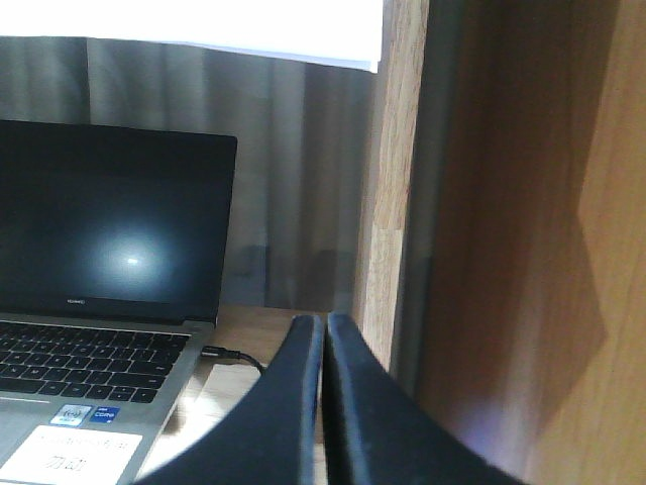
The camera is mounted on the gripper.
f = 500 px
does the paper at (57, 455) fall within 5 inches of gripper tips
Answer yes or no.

No.

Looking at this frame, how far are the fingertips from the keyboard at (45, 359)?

0.426 meters.

